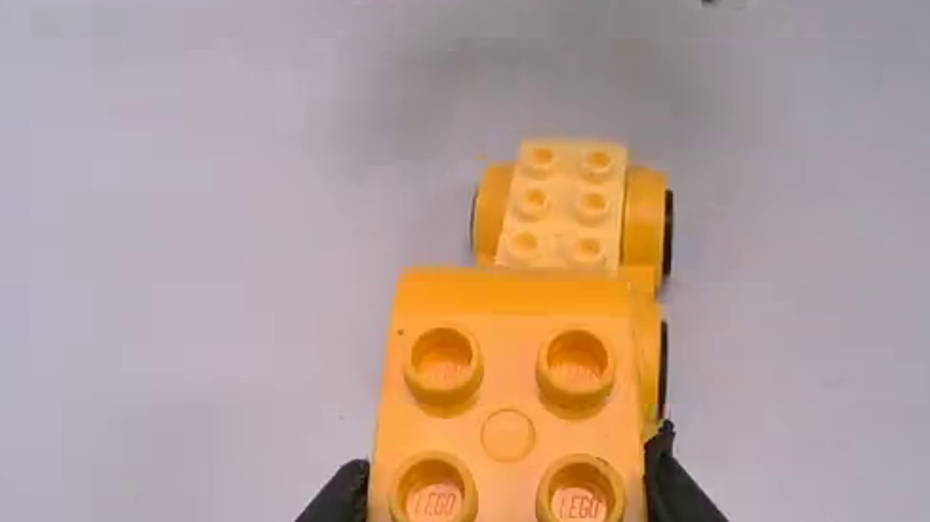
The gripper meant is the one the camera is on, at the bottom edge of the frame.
1. how far up or down should you move the gripper, in its own frame, to line up on the studded block?
Up: 12 mm
2. Let me know the depth of the studded block.
90 mm
